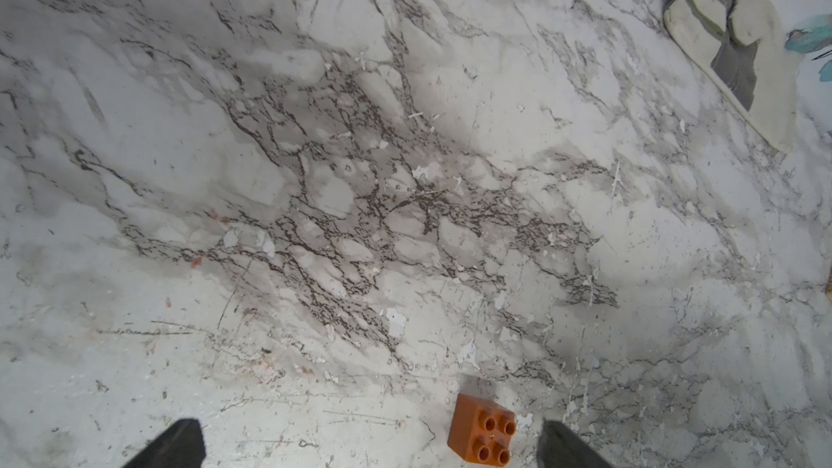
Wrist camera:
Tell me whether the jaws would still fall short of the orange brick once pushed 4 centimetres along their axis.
Yes
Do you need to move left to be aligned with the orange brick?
No
